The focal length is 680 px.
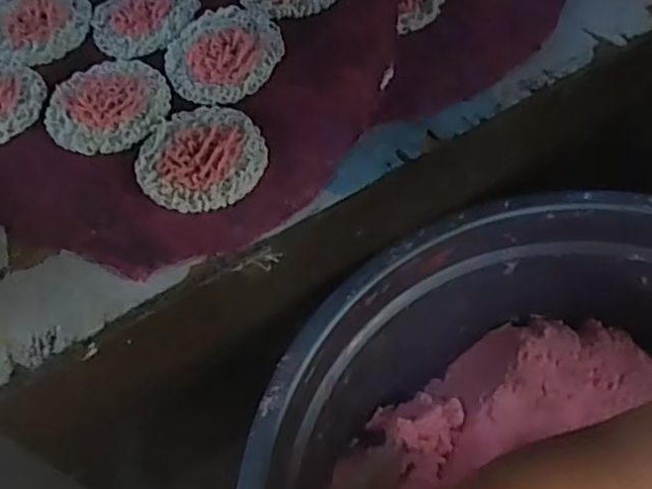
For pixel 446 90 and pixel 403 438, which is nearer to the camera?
pixel 446 90

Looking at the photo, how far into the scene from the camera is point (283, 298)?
1.371 ft

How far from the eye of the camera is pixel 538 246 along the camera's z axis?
0.477 metres

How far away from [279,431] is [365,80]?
0.216 meters

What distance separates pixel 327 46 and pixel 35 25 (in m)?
0.220

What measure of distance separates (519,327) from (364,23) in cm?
26.1

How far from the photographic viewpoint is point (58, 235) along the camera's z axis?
391 mm

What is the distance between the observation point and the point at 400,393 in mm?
547

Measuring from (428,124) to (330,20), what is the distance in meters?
0.111

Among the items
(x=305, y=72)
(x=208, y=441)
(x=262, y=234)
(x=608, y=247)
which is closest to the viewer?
(x=262, y=234)

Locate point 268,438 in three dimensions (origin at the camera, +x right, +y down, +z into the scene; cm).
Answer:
(-3.3, 11.0, 39.1)

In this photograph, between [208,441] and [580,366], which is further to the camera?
[208,441]

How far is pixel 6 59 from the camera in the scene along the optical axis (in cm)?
46.8

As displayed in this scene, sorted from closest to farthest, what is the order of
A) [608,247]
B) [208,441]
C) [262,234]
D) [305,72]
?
1. [262,234]
2. [305,72]
3. [608,247]
4. [208,441]

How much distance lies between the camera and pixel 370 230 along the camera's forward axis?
0.422 metres

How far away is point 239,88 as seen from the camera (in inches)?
17.19

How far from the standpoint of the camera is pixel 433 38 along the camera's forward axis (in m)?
0.459

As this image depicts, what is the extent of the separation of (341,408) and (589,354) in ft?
0.623

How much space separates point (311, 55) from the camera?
439 millimetres

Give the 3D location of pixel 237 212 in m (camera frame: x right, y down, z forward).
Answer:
(-0.052, -0.019, 0.393)

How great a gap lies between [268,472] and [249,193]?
0.159 m

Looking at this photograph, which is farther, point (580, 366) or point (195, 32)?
point (580, 366)

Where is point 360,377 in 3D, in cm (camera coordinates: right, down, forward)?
(2.4, 9.1, 47.6)
